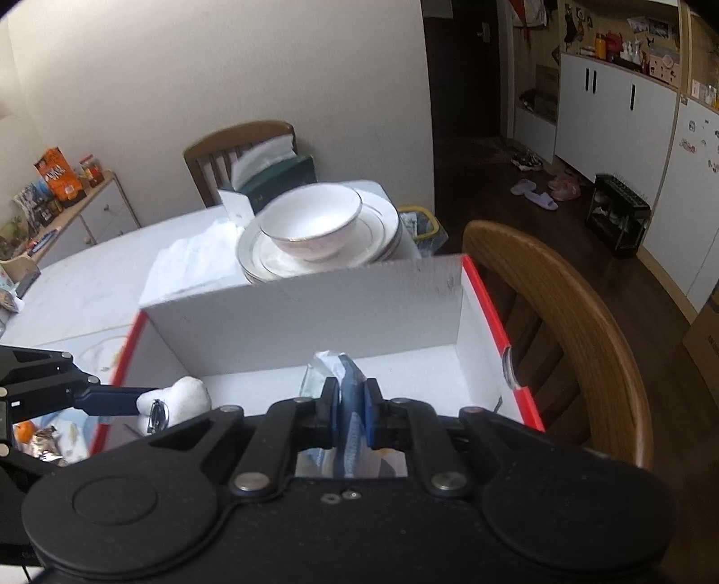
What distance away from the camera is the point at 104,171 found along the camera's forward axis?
1054 millimetres

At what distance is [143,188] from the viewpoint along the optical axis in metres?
1.16

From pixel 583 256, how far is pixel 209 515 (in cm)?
191.1

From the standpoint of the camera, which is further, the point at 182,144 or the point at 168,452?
the point at 182,144

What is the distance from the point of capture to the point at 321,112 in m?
1.07

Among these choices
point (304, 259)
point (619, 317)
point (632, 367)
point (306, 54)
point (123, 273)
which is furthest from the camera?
point (619, 317)

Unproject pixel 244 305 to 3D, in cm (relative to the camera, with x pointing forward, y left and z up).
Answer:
(26.5, 8.8, 0.1)

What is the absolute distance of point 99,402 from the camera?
0.471 feet

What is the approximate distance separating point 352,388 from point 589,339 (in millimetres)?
292

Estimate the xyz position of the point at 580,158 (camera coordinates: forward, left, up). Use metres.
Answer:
(1.671, -1.505, 0.978)

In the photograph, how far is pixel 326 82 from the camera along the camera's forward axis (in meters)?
0.98

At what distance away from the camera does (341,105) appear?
1056 mm

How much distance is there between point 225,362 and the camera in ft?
1.03

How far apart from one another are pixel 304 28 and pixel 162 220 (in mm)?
989

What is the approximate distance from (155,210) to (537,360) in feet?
4.85

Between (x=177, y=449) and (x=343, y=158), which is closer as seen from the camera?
(x=177, y=449)

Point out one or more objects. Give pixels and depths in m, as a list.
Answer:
- soft wipes packet (346, 372): 0.136 m

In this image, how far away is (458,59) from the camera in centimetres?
209.8
